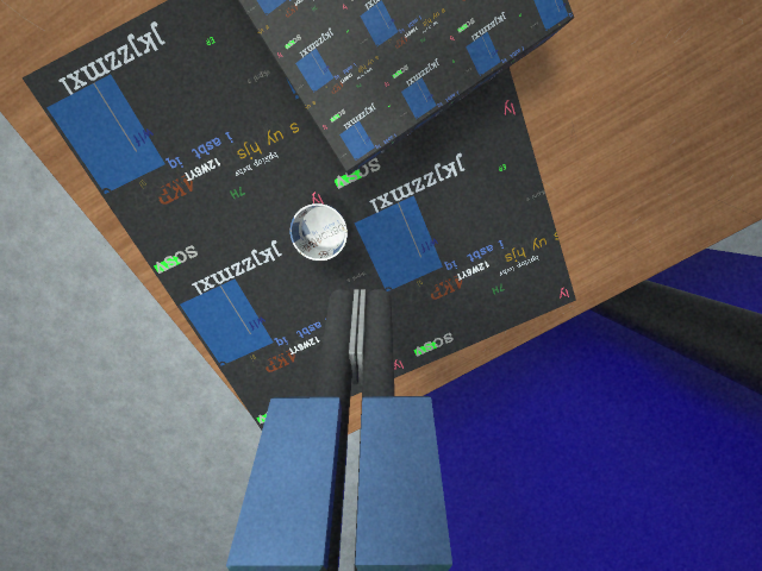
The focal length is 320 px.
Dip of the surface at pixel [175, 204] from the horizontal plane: 0 deg
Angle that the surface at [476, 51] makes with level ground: 0 deg
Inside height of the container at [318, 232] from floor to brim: 1.3 inches
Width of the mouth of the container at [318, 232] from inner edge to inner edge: 1.7 inches
